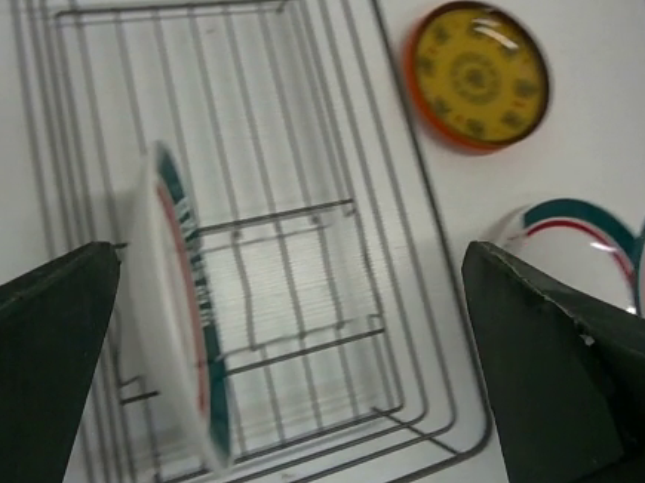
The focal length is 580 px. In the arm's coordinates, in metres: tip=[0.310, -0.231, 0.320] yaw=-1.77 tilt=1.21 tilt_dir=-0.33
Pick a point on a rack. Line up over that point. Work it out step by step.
Rack: pixel (218, 34)
Spot straight below the gripper: (172, 331)
Gap right in the image ≈ 0.022 m
Gap up in the image ≈ 0.250 m
Image right, in the arm's axes = (cos(yaw), sin(yaw)) = (cos(-1.77), sin(-1.77)) = (-0.198, -0.980)
Image up, in the arm's axes = (-sin(yaw), cos(yaw)) = (0.980, -0.198)
Move = gap right × image right + gap up × image up = 0.022 × (-0.198, -0.980) + 0.250 × (0.980, -0.198) = (0.241, -0.071) m
Target = tip + move = (0.310, -0.231) + (0.241, -0.071) = (0.551, -0.302) m
Distance to move = √(0.241² + (-0.071)²) = 0.251 m
Lined up before moving (within 0.02 m)? 0.251 ≥ 0.02, so no
